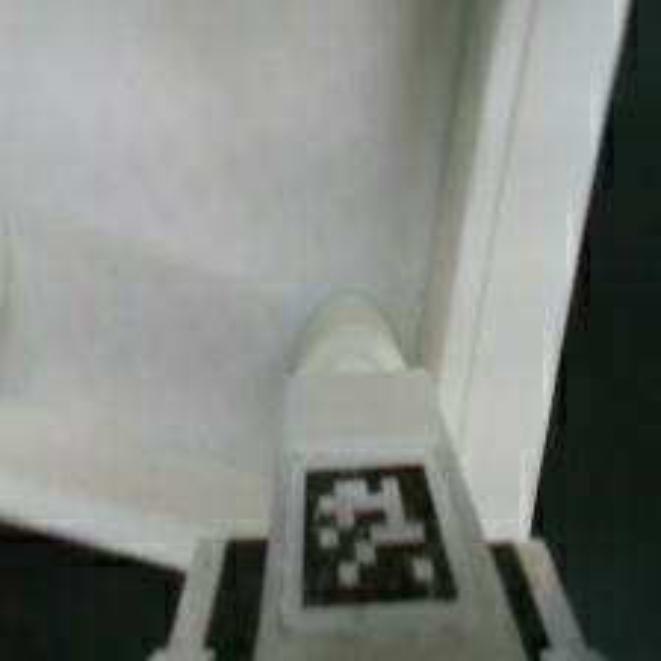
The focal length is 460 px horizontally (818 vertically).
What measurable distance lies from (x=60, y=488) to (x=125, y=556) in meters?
0.03

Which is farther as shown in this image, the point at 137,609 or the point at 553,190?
the point at 137,609

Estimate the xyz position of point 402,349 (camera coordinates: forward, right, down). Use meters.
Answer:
(0.140, 0.020, 0.004)

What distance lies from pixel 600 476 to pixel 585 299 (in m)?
0.04

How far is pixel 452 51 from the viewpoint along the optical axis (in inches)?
5.04

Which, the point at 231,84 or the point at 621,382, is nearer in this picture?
the point at 231,84

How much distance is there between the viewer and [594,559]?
156 mm

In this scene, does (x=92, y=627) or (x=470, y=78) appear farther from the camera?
(x=92, y=627)

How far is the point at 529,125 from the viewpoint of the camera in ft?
0.35

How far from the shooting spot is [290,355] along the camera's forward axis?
139 millimetres

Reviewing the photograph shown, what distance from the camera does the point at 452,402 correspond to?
118 millimetres

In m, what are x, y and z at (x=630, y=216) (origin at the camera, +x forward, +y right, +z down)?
(0.140, 0.088, -0.018)

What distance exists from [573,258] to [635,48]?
0.173 feet

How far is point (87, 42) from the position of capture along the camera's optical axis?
4.88 inches

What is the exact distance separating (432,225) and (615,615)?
0.333 feet

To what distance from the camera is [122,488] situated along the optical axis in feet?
0.44

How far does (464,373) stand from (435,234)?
2.9 centimetres

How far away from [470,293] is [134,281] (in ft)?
0.30

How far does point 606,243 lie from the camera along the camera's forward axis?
141 mm

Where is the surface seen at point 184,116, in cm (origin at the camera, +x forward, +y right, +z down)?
(12.8, -4.1, -3.2)

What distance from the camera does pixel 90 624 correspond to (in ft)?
0.50
